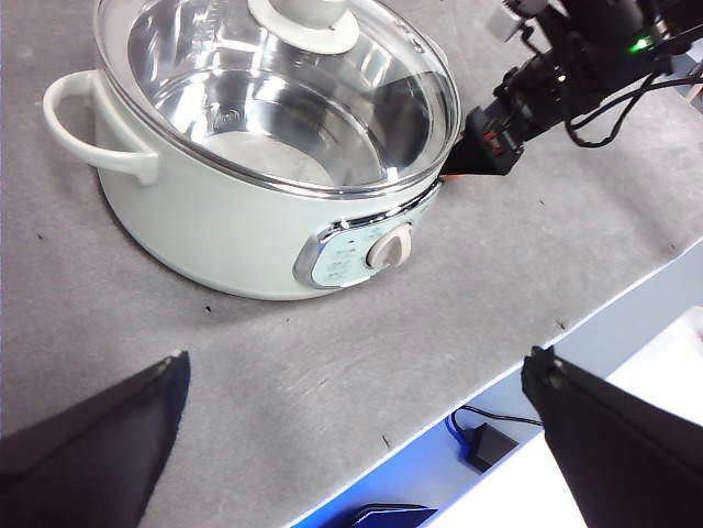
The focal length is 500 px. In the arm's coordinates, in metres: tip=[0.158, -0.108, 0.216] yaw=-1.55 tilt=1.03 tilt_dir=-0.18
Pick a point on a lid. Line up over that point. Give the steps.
Lid: at (357, 121)
Where the gripper would land: (250, 516)
Offset right in the picture ≈ 0.047 m
Offset up in the picture ≈ 0.302 m
Picture right, in the arm's axes = (cos(yaw), sin(yaw)) = (cos(-1.55), sin(-1.55)) = (0.021, -1.000)
Picture up, in the arm's axes = (-sin(yaw), cos(yaw)) = (1.000, 0.021)
Move = offset right × picture right + offset up × picture up = 0.047 × (0.021, -1.000) + 0.302 × (1.000, 0.021) = (0.303, -0.041) m
Target = tip + move = (0.158, -0.108) + (0.303, -0.041) = (0.461, -0.149) m
Distance to move = √(0.303² + (-0.041)²) = 0.306 m
Lined up to begin with (within 0.02 m)? 0.306 ≥ 0.02, so no
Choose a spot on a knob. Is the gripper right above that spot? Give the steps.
Knob: at (391, 248)
Where the gripper would land: (250, 516)
Offset right in the picture ≈ 0.063 m
Offset up in the picture ≈ 0.149 m
Picture right, in the arm's axes = (cos(yaw), sin(yaw)) = (cos(-1.55), sin(-1.55)) = (0.021, -1.000)
Picture up, in the arm's axes = (-sin(yaw), cos(yaw)) = (1.000, 0.021)
Move = offset right × picture right + offset up × picture up = 0.063 × (0.021, -1.000) + 0.149 × (1.000, 0.021) = (0.150, -0.060) m
Target = tip + move = (0.158, -0.108) + (0.150, -0.060) = (0.308, -0.168) m
Distance to move = √(0.150² + (-0.060)²) = 0.162 m
Lined up (within 0.02 m)? 0.162 ≥ 0.02, so no
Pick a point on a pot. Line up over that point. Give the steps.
Pot: at (277, 134)
Where the gripper would land: (250, 516)
Offset right in the picture ≈ -0.017 m (measured parallel to the ground, though from here the point appears right of the landing spot)
Offset up in the picture ≈ 0.310 m
Picture right, in the arm's axes = (cos(yaw), sin(yaw)) = (cos(-1.55), sin(-1.55)) = (0.021, -1.000)
Picture up, in the arm's axes = (-sin(yaw), cos(yaw)) = (1.000, 0.021)
Move = offset right × picture right + offset up × picture up = -0.017 × (0.021, -1.000) + 0.310 × (1.000, 0.021) = (0.310, 0.024) m
Target = tip + move = (0.158, -0.108) + (0.310, 0.024) = (0.468, -0.084) m
Distance to move = √(0.310² + 0.024²) = 0.311 m
Lined up to begin with (within 0.02 m)? 0.311 ≥ 0.02, so no
